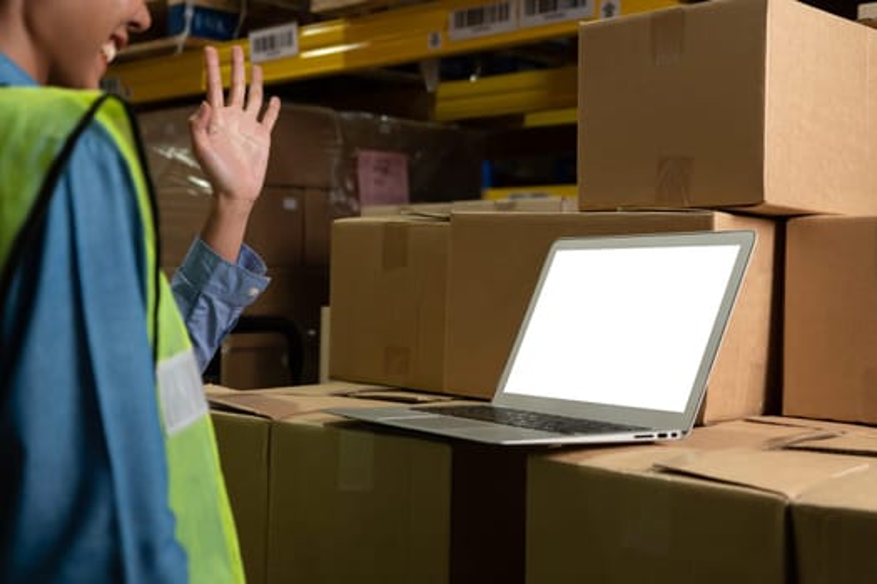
- Find the real distance, not the image one, between the laptop keyboard located at <530, 419> and the laptop located at <603, 344>. A rough figure will do. Use a full sentence.
- The distance separating the laptop keyboard located at <530, 419> and the laptop located at <603, 344> is roughly 12 centimetres.
- Find the distance between the laptop keyboard located at <530, 419> and the camera. A rough figure will do. Use a full sentence.
- The camera is separated from the laptop keyboard located at <530, 419> by 179 centimetres.
- Depth to the laptop located at <603, 344>, please. A rough figure will do. Use a full sentence.
- The camera sees the laptop located at <603, 344> at a depth of 184 centimetres.
